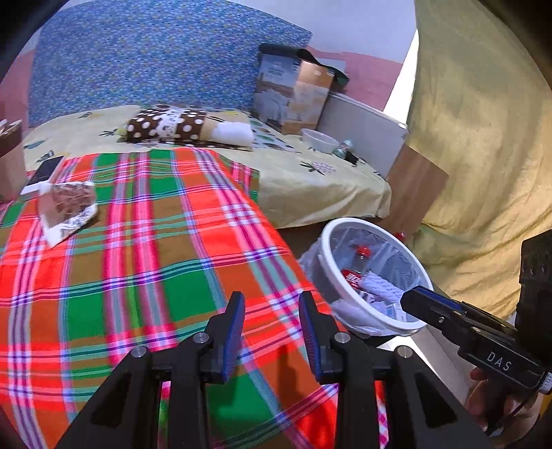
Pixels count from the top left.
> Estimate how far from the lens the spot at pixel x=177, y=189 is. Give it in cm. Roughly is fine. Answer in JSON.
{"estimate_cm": 28}
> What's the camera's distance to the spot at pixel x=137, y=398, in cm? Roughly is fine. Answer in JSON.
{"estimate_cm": 4}
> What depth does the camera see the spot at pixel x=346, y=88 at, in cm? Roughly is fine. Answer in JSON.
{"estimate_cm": 109}
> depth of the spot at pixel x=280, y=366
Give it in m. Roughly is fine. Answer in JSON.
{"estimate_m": 0.15}
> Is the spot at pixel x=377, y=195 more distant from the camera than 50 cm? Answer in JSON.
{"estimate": true}
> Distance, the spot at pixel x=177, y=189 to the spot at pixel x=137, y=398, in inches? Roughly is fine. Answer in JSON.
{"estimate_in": 11}
